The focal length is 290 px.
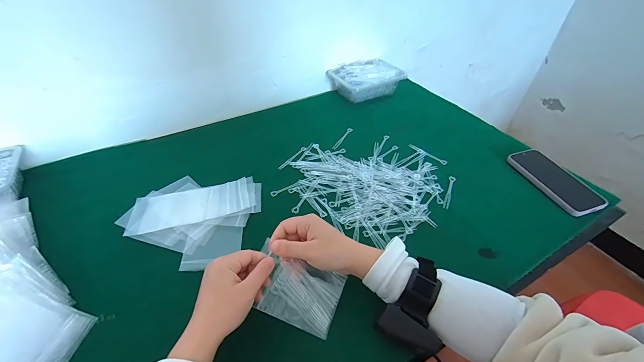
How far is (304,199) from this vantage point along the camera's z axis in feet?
1.672

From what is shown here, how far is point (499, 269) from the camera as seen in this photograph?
1.372 feet

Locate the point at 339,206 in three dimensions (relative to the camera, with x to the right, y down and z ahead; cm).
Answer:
(3.0, 4.4, 49.9)

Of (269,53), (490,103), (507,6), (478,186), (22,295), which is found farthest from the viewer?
(490,103)

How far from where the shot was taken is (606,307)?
69.8 cm

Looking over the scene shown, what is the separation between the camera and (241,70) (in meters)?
0.677

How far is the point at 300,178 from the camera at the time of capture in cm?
54.6

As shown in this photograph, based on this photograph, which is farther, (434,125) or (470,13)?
(470,13)

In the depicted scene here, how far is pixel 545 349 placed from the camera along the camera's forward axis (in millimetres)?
266

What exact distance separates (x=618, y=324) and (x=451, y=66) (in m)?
0.880

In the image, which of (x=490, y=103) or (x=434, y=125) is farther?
(x=490, y=103)

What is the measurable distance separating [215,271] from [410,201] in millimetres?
327

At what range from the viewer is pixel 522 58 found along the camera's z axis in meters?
1.127

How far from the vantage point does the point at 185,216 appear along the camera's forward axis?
1.534 feet

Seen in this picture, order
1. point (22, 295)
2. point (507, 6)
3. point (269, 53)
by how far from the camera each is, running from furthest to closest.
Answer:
1. point (507, 6)
2. point (269, 53)
3. point (22, 295)

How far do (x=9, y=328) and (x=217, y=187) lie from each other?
11.56 inches

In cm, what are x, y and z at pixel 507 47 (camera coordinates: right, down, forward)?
(65.2, -47.1, 102.9)

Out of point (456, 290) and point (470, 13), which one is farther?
point (470, 13)

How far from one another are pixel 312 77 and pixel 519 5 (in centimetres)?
72.3

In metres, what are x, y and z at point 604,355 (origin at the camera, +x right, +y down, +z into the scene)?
(0.238, 0.147, 0.246)

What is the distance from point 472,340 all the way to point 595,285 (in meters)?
1.252

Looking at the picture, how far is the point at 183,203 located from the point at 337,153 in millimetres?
302

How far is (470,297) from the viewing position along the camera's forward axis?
0.333m
